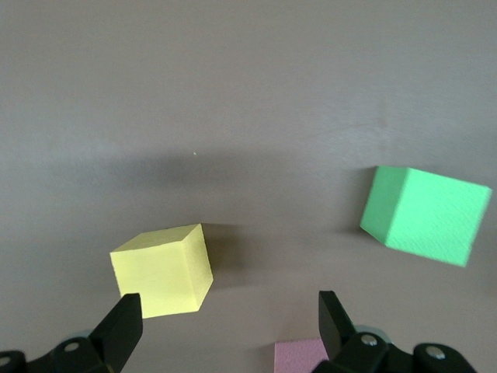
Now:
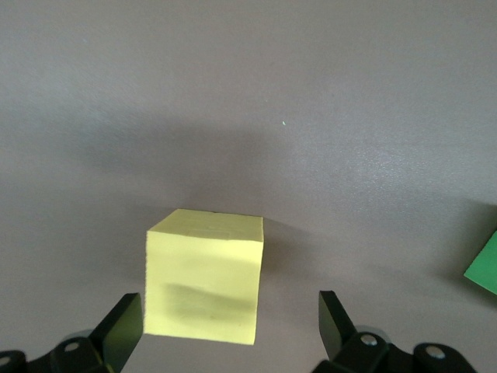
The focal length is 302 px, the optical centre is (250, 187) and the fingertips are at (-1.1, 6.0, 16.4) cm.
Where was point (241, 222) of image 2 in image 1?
[178, 231]
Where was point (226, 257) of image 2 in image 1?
[162, 257]
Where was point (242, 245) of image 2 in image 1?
[170, 246]
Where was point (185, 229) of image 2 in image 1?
[137, 245]
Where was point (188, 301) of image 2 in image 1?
[148, 293]
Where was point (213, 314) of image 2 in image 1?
[166, 297]
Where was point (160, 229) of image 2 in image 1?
[119, 249]
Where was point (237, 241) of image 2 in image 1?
[165, 244]
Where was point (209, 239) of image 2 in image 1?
[148, 248]
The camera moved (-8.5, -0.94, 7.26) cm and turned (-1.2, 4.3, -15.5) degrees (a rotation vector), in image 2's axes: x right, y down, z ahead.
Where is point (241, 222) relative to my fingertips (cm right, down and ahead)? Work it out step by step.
In image 1: (178, 231)
Lens distortion: small
Without the rotation = (178, 231) rotated by (1.2, -4.3, 15.5) degrees = (145, 201)
Disparity in x = 145 - 241 = -96 px
Pixels from centre = 145 - 250 = -105 px
Depth = (focal length × move right - pixels from centre × move ahead) / disparity = (302 × (-8.5) - (-105) × 7.26) / (-96) = (-2567 - (-762.3)) / (-96) = -1804.7 / (-96) = 18.8 cm
Right of the camera = (x - centre x) × depth / focal length = (241 - 250) × 18.8 / 302 = -0.6 cm
Down from the camera = (y - centre y) × depth / focal length = (222 - 187) × 18.8 / 302 = 2.2 cm
From the fingertips = (right, down, depth) - fingertips = (-0.6, 2.2, 18.8) - (-1.1, 6.0, 16.4) = (0.5, -3.8, 2.4) cm
Between the fingers? no
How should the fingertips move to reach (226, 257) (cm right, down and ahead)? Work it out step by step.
In image 1: (162, 257)
Lens distortion: small
Without the rotation = (162, 257) rotated by (1.2, -4.3, 15.5) degrees = (122, 223)
Disparity in x = 122 - 226 = -104 px
Pixels from centre = 122 - 250 = -128 px
Depth = (focal length × move right - pixels from centre × move ahead) / disparity = (302 × (-8.5) - (-128) × 7.26) / (-104) = (-2567 - (-929.28)) / (-104) = -1637.72 / (-104) = 15.7 cm
Right of the camera = (x - centre x) × depth / focal length = (226 - 250) × 15.7 / 302 = -1.2 cm
Down from the camera = (y - centre y) × depth / focal length = (257 - 187) × 15.7 / 302 = 3.6 cm
From the fingertips = (right, down, depth) - fingertips = (-1.2, 3.6, 15.7) - (-1.1, 6.0, 16.4) = (-0.1, -2.4, -0.7) cm
Between the fingers? no
